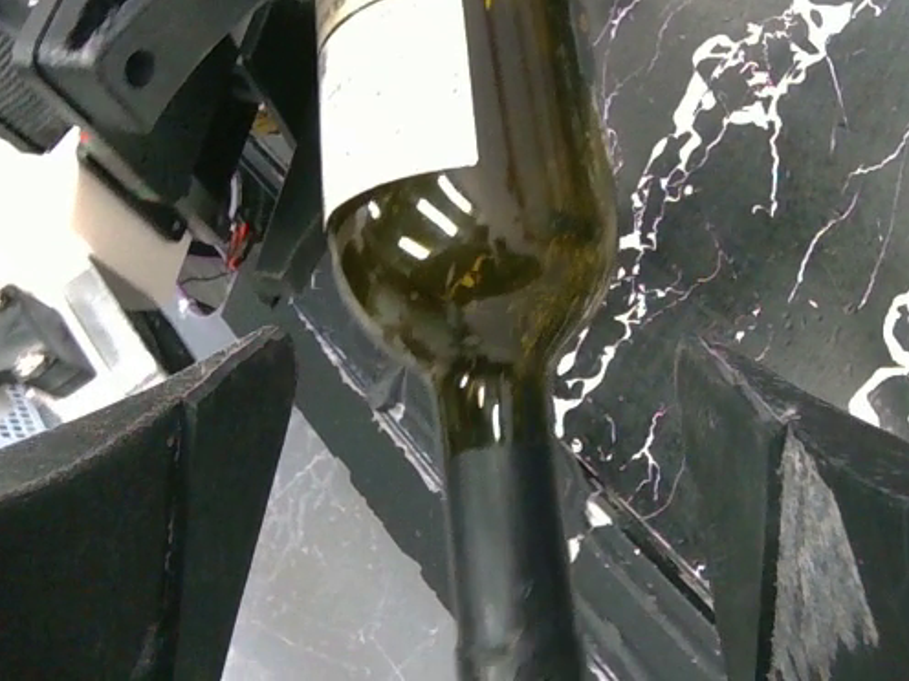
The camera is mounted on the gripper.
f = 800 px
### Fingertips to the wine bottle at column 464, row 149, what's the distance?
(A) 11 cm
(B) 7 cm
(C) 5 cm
C

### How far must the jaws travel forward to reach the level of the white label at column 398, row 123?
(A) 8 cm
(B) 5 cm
B

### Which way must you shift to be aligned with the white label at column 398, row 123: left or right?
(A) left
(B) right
A

